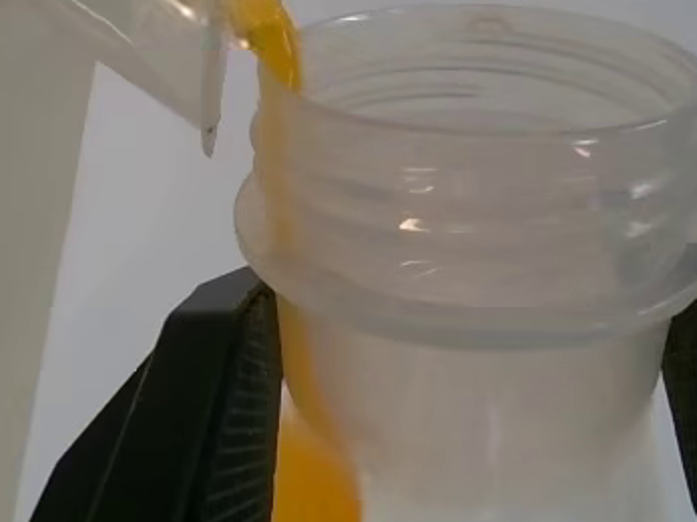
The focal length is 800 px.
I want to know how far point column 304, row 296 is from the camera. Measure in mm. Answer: Roughly 80 mm.
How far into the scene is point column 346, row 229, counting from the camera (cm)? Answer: Somewhere near 8 cm.
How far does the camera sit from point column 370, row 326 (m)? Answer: It's roughly 0.08 m from the lens.
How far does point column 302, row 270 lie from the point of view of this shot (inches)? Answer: It's roughly 3 in from the lens.
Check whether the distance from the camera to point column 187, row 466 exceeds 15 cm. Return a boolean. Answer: false
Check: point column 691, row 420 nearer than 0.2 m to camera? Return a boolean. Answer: true
